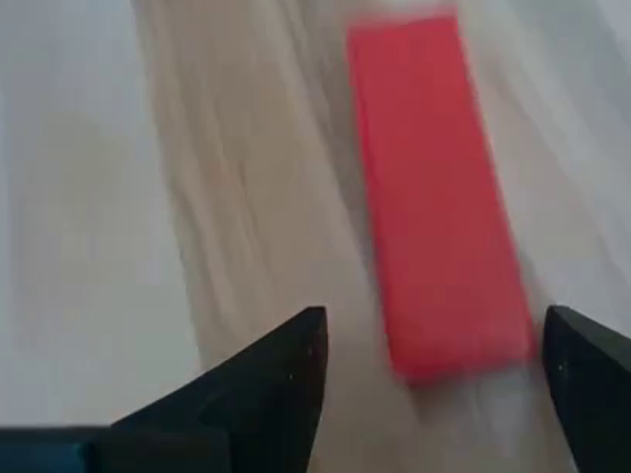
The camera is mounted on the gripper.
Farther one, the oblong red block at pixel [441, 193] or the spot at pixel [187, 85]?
The spot at pixel [187, 85].
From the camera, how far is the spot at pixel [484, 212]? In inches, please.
Around 4.4 inches.
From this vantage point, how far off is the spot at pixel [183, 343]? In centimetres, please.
Around 12.8 centimetres.
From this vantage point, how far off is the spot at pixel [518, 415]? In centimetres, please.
Around 10.5 centimetres.
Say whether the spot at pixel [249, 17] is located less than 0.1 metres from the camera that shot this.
No.
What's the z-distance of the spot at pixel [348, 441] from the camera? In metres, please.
Around 0.111 metres.
